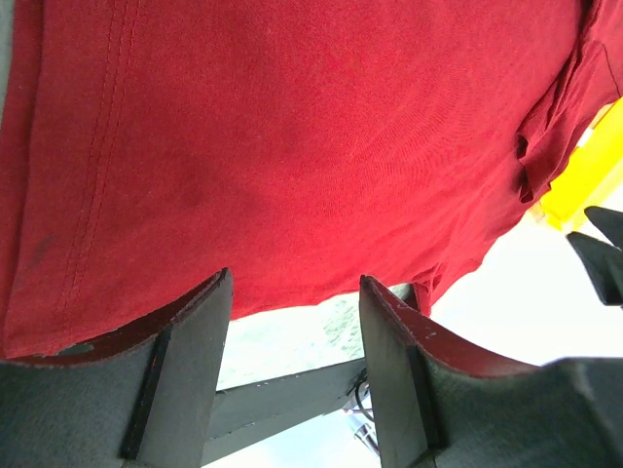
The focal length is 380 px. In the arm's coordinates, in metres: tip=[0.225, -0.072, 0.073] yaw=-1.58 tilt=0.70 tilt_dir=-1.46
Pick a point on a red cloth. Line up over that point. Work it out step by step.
Red cloth: pixel (306, 146)
Going straight down, the gripper lands at: (214, 199)
Error right in the picture ~ 0.055 m
Error up in the picture ~ 0.008 m
Picture right, in the arm's axes = (cos(yaw), sin(yaw)) = (cos(-1.58), sin(-1.58)) = (-0.009, -1.000)
Picture up, in the arm's axes = (-sin(yaw), cos(yaw)) = (1.000, -0.009)
Move = error right * picture right + error up * picture up = 0.055 * (-0.009, -1.000) + 0.008 * (1.000, -0.009) = (0.008, -0.055) m
Goal = tip + move = (0.225, -0.072) + (0.008, -0.055) = (0.233, -0.127) m
Length of the move = sqrt(0.008**2 + (-0.055)**2) = 0.056 m
Lined up already (within 0.02 m)? 0.056 >= 0.02, so no
